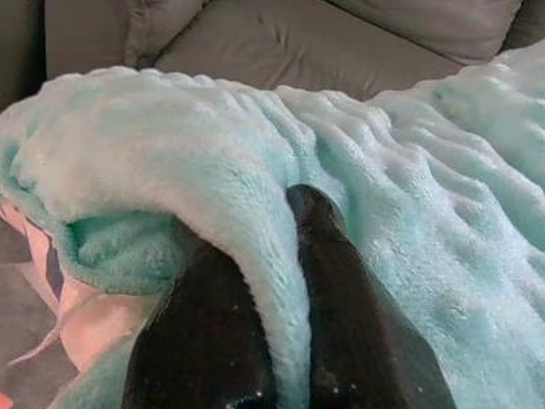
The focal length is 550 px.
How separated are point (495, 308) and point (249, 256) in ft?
0.19

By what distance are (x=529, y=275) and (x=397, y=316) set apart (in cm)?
6.3

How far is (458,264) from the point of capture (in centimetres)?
10.9

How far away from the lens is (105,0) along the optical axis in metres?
0.73

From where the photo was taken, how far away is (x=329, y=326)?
64 mm

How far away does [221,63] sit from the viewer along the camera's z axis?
77.7 cm

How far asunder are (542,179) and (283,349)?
0.379ft

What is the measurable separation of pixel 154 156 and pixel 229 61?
72.7 cm

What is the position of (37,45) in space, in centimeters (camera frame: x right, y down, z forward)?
(-38.9, -26.4, 86.6)

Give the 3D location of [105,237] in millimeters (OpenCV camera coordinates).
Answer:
(-31, 6, 101)

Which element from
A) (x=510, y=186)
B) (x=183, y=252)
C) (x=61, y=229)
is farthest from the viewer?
(x=510, y=186)

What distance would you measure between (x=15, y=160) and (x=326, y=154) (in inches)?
2.83

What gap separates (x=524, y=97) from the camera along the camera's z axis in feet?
0.57

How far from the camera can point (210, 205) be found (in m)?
0.07

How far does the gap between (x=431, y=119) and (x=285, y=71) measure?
68.1 cm

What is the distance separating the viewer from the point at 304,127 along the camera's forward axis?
0.13m

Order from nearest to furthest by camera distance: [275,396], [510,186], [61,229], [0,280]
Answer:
[275,396]
[61,229]
[510,186]
[0,280]

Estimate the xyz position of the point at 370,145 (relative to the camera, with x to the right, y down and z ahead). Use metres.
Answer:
(0.024, -0.014, 0.137)

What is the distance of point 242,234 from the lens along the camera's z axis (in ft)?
0.22

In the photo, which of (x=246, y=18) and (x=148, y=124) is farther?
(x=246, y=18)

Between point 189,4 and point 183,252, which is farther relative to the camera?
point 189,4

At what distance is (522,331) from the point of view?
0.337 ft

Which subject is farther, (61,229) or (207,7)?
(207,7)
